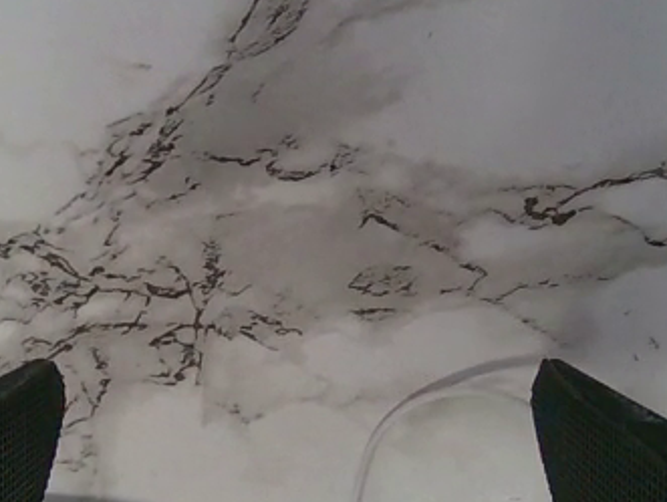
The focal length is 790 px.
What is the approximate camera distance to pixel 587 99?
0.493 ft

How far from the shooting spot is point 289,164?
0.560ft

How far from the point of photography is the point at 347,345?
17.4 centimetres

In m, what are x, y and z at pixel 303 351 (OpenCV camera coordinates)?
(-0.007, 0.023, 0.178)

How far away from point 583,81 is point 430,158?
32mm

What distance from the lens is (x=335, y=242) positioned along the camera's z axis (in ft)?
0.560

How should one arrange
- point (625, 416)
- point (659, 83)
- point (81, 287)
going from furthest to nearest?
1. point (81, 287)
2. point (659, 83)
3. point (625, 416)

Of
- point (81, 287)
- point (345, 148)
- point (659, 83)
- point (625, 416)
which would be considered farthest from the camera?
point (81, 287)

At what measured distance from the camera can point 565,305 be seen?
0.519 ft

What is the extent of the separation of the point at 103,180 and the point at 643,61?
0.388 ft

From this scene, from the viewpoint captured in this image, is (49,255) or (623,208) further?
(49,255)

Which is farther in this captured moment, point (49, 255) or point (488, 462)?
point (49, 255)

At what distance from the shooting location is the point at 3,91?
18.9 centimetres

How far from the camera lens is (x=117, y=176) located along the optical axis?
18.4 cm

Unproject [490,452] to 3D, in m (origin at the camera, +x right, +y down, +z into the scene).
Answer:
(0.033, 0.043, 0.168)

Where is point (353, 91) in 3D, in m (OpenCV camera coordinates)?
(0.004, -0.032, 0.164)

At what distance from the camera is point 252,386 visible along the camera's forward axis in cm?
18.3

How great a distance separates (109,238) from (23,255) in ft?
0.086

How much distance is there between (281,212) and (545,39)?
0.064 metres

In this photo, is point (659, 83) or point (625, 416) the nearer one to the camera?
point (625, 416)

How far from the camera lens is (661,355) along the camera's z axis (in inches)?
6.07

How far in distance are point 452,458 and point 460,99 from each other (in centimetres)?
7.6

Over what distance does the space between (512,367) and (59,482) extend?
0.407 feet
